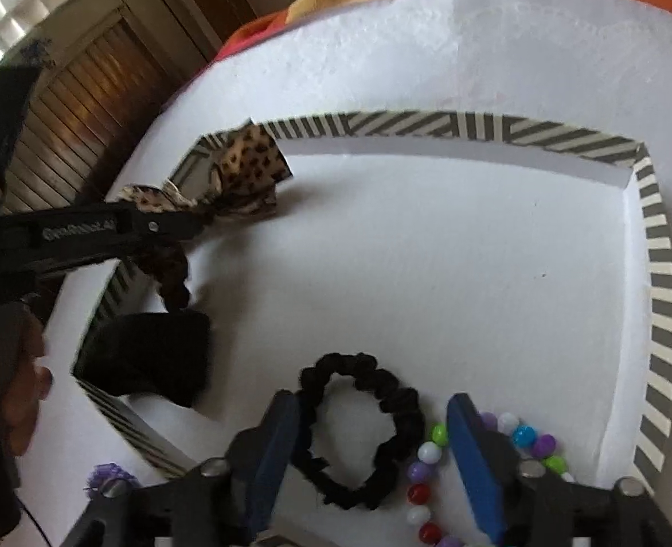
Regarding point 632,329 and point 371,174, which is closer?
point 632,329

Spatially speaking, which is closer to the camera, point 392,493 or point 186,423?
point 392,493

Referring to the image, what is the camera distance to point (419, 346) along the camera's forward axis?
0.153 metres

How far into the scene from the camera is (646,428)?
77mm

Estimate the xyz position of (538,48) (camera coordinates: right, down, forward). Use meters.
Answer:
(0.132, -0.161, 0.176)

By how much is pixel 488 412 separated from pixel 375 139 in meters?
0.174

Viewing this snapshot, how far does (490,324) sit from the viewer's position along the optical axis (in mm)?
145

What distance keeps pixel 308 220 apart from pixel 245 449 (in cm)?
15.8

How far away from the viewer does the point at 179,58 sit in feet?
1.740

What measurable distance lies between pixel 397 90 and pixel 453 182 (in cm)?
8.6

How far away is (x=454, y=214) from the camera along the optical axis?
0.180 meters

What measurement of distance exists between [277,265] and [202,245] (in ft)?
0.259

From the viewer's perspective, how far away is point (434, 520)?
11.0 centimetres

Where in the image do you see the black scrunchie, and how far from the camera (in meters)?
[362, 429], 0.143 meters

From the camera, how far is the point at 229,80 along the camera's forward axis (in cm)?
31.9

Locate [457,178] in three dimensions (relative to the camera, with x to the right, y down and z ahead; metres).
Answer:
(0.069, -0.057, 0.192)

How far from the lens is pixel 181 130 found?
35.3 centimetres

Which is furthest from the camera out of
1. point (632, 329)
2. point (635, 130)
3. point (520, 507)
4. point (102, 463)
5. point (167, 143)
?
point (167, 143)
